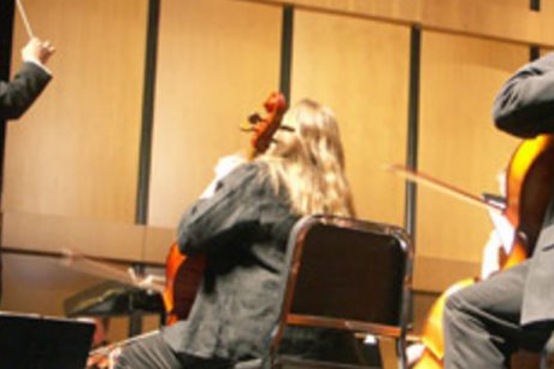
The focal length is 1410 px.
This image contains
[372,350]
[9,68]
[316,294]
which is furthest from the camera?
[9,68]

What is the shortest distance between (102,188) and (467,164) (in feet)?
6.87

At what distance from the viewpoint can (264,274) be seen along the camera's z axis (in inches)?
148

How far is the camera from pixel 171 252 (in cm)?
411

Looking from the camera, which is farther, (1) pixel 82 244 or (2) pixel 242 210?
(1) pixel 82 244

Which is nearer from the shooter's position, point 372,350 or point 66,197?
point 372,350

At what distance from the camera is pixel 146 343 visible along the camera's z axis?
12.4 ft

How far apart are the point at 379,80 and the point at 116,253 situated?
185cm

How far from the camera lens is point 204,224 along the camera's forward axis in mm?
3709

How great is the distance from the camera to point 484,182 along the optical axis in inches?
318

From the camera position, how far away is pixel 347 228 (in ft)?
10.9

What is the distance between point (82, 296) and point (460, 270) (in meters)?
2.14

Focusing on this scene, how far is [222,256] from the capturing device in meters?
3.78

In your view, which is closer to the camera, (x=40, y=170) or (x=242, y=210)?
(x=242, y=210)

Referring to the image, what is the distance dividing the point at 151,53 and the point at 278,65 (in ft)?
2.38

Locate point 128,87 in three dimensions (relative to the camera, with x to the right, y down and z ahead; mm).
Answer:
(-800, -521, 7652)

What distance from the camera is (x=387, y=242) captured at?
3405 millimetres

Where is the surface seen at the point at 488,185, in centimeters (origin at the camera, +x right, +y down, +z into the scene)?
(122, 0, 810)

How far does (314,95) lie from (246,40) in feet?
1.60

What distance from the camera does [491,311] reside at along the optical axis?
112 inches

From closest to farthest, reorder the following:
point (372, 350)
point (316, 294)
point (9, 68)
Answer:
1. point (316, 294)
2. point (372, 350)
3. point (9, 68)

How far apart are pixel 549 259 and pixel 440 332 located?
1.17m

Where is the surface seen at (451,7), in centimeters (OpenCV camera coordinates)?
(100, -102, 814)
